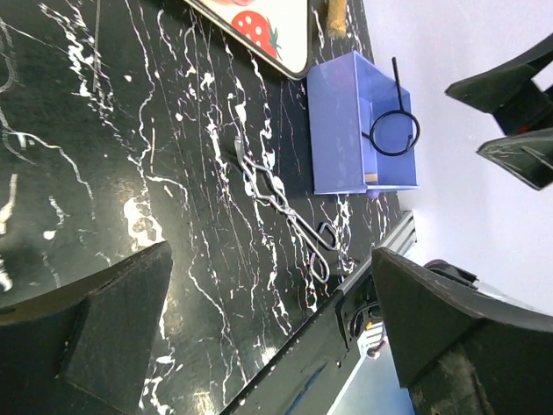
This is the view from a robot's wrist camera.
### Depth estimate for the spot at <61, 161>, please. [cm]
21.4 cm

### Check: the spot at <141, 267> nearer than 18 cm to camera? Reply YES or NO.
YES

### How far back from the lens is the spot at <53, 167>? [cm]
21.0 cm

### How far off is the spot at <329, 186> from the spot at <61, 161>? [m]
0.302 m

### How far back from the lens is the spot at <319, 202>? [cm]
46.1 cm

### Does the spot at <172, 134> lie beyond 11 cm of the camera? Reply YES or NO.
YES

